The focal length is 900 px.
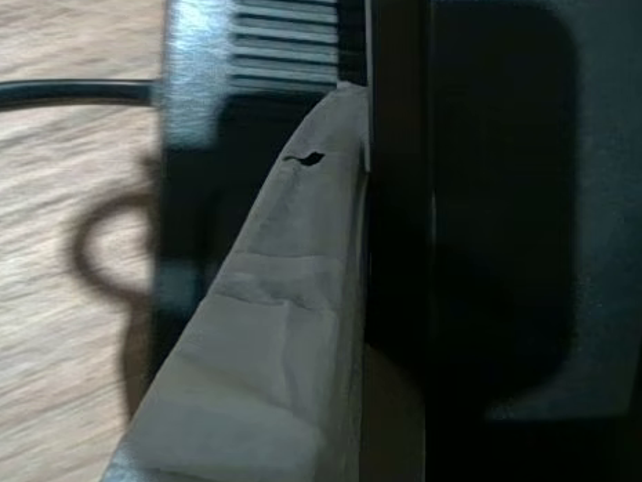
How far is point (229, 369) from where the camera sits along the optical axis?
91mm

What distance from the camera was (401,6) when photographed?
0.114 m

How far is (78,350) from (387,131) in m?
0.133

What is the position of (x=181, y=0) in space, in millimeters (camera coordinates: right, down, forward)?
(-27, -48, 179)

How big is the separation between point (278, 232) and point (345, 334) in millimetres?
18

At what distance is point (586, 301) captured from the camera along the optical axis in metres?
0.118

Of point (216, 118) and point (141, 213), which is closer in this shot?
point (216, 118)

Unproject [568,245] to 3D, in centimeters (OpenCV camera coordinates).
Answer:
(3.3, 0.1, 11.7)

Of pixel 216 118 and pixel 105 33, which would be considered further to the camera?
pixel 105 33

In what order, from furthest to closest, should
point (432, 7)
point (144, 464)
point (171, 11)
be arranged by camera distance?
point (171, 11), point (432, 7), point (144, 464)

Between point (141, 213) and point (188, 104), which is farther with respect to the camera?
point (141, 213)

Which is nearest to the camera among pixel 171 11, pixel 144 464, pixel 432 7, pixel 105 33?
pixel 144 464

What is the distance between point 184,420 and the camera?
3.37 inches

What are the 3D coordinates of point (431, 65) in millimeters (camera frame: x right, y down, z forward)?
(14, -22, 112)

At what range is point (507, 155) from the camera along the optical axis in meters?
0.114

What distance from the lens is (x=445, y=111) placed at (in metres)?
0.112

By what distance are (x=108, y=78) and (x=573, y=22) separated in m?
0.136

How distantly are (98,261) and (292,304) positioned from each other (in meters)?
0.133

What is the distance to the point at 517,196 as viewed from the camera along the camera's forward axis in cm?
11.5

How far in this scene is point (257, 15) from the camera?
0.181 m

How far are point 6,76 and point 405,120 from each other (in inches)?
5.28

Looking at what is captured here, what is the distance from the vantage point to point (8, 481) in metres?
0.226

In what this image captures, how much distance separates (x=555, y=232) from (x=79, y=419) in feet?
0.489
